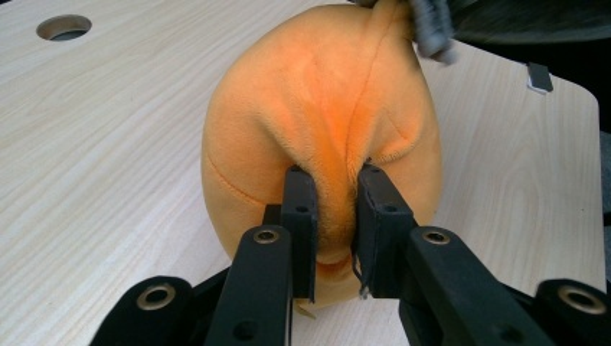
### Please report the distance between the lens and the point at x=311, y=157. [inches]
around 3.7 inches

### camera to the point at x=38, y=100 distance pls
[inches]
around 10.2 inches

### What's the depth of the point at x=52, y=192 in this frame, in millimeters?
around 212 millimeters

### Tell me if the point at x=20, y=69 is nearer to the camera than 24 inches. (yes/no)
yes

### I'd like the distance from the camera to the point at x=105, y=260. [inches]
around 7.5 inches

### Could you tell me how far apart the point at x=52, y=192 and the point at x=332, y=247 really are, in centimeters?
around 21.5 centimeters

